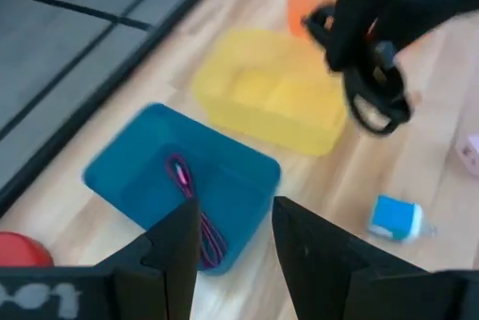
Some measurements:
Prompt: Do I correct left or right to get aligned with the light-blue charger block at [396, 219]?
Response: It's right for the light-blue charger block at [396, 219].

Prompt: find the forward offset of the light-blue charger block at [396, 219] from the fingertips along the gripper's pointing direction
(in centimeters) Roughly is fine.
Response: I'd say 15 cm.

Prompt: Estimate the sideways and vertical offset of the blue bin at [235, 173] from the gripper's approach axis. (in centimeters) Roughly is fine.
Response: The gripper should go 2 cm to the right and 9 cm down.

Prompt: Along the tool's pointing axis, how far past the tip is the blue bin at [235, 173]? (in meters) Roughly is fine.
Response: 0.24 m along the approach axis.

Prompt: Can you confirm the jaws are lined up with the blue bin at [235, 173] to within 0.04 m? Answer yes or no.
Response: no

